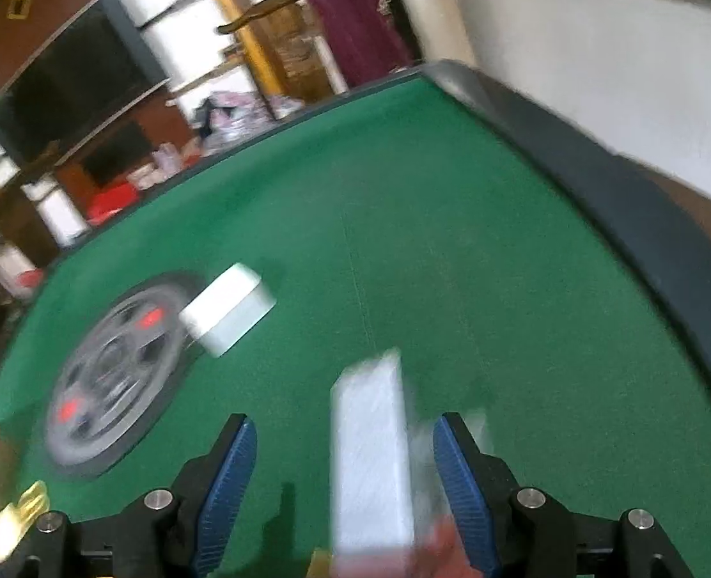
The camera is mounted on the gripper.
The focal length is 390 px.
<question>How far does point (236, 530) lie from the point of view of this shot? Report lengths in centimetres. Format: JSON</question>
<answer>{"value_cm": 15.6}</answer>
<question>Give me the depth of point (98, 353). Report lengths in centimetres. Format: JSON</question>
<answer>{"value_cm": 32.5}</answer>
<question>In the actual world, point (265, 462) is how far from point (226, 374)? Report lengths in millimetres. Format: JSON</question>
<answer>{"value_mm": 73}</answer>
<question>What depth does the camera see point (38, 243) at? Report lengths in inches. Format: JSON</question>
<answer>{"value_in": 32.5}</answer>
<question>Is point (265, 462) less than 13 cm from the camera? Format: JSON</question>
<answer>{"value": false}</answer>
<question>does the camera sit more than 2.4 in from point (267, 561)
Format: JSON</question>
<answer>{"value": true}</answer>
